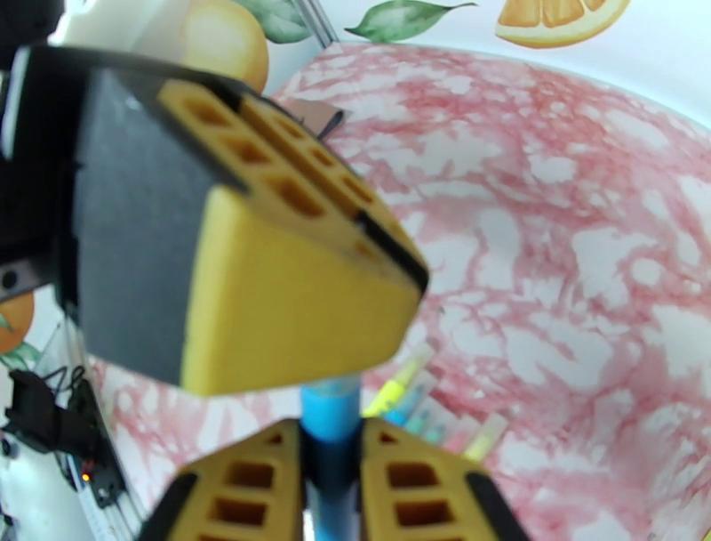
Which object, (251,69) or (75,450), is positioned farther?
(251,69)

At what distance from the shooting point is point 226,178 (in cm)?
4.5

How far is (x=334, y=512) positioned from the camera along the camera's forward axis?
0.267 ft

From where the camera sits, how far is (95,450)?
33.4cm

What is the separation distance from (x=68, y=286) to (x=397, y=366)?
0.239 meters

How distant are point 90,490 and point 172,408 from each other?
0.661ft

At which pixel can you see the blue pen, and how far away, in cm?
[331, 417], 7.5 cm

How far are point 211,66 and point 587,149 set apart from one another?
2.005 ft

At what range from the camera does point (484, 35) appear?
0.427 metres

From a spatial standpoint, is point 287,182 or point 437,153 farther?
point 437,153

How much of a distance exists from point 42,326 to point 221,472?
2.382ft

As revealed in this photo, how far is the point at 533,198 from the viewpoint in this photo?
29.0 centimetres

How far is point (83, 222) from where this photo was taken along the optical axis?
0.167ft

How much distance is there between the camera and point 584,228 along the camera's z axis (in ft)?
0.834

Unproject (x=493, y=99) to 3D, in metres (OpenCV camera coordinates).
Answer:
(0.183, -0.183, 0.374)

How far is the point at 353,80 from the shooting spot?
51.6 cm

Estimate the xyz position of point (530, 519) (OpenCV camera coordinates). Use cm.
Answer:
(12.7, 17.1, 16.5)

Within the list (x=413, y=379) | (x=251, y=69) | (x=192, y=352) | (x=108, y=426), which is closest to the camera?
(x=192, y=352)
